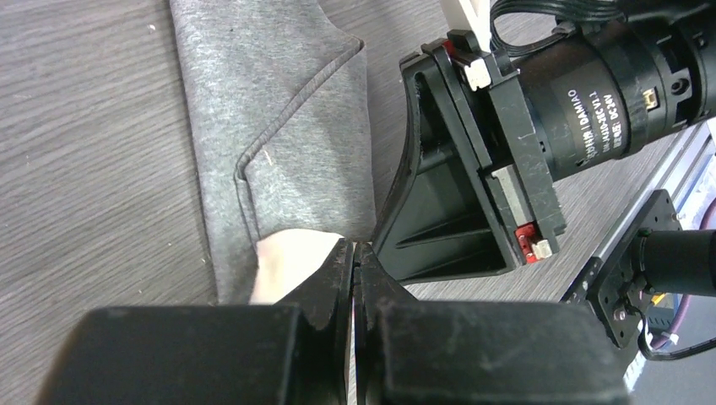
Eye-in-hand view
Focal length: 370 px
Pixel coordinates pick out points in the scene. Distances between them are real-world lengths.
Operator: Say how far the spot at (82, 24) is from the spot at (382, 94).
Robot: Roughly 0.16 meters
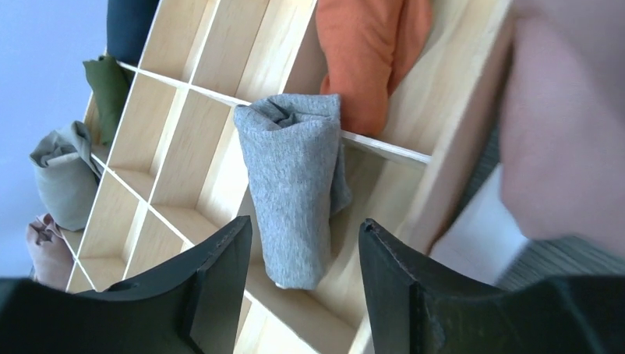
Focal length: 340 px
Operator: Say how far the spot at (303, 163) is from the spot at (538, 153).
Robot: Roughly 0.10 meters
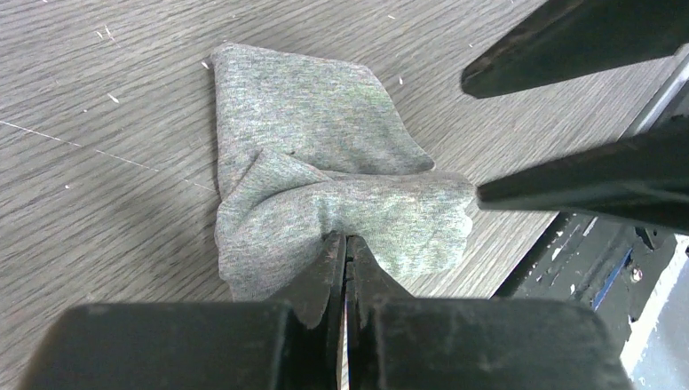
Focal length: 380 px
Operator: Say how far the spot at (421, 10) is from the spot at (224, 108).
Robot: Roughly 0.13 meters
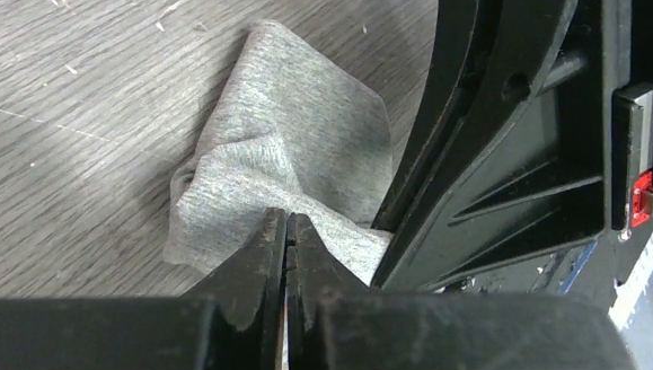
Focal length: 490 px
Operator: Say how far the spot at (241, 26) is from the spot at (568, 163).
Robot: Roughly 0.13 meters
